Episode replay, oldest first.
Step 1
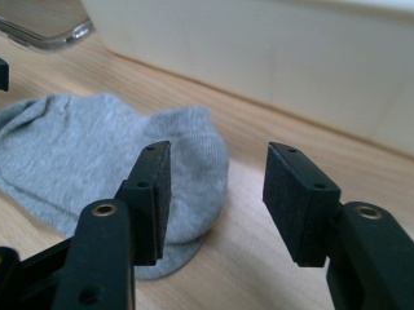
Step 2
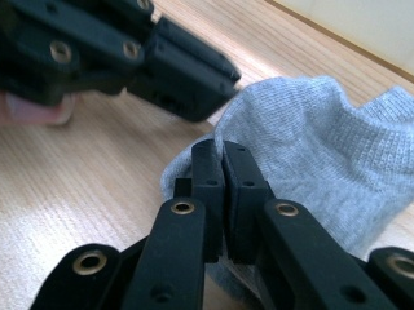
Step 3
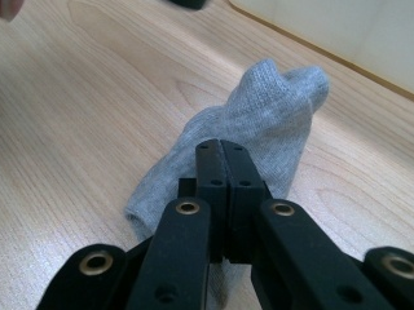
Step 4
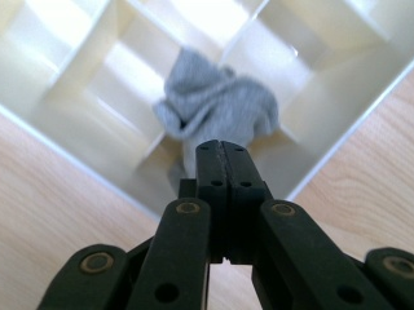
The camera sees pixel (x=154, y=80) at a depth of 17.9 centimeters.
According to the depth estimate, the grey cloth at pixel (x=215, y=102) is 13.2 centimeters from the camera.
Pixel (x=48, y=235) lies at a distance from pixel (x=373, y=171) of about 24.1 centimeters.
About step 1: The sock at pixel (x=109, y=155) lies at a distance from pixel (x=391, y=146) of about 15.2 centimeters.
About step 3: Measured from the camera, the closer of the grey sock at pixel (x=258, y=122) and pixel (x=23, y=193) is the grey sock at pixel (x=258, y=122).
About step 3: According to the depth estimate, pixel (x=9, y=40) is 18.8 centimeters from the camera.
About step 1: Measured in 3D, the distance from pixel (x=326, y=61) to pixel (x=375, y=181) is 6.6 centimeters.
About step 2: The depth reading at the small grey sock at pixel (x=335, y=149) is 9.2 centimeters.
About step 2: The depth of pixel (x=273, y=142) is 9.7 centimeters.
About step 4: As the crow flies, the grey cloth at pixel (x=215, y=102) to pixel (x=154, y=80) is 6.4 centimeters.
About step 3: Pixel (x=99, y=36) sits 18.9 centimeters from the camera.
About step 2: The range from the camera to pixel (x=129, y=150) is 13.0 centimeters.
